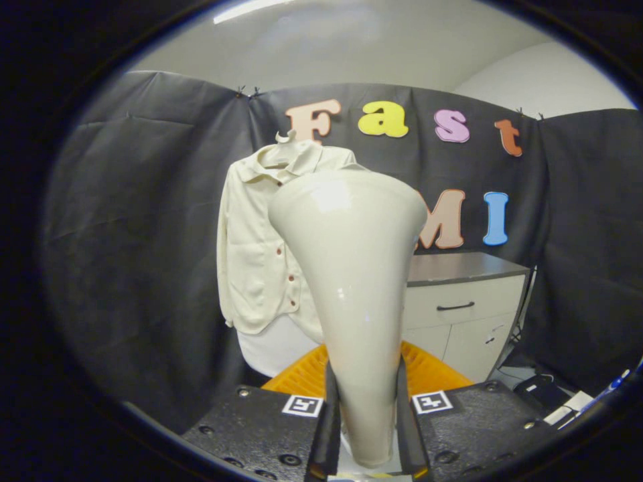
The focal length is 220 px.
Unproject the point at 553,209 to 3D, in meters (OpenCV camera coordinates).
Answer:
(1.264, -0.238, 0.687)

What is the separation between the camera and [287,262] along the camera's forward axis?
22.46 inches

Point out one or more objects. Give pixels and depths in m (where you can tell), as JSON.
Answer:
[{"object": "grey-topped white counter", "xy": [464, 268], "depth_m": 0.537}, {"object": "glossy cream cone-shaped garment steamer", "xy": [350, 268]}]

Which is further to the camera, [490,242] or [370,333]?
[490,242]

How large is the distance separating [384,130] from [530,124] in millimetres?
994

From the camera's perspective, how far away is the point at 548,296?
0.73m

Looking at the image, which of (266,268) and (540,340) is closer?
(266,268)

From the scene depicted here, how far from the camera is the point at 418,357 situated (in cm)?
9.5

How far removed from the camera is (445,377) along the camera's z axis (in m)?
0.07

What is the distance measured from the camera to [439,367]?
8.1 cm

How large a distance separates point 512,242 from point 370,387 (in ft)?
3.90

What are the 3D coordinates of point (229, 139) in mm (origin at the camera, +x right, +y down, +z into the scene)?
(-443, -515, 829)

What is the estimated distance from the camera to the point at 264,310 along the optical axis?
57.8cm

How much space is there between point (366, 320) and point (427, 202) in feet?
2.98

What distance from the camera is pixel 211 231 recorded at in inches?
30.27

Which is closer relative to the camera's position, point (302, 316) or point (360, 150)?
point (302, 316)

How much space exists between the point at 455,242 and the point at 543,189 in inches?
27.67

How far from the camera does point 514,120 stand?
27.04 inches
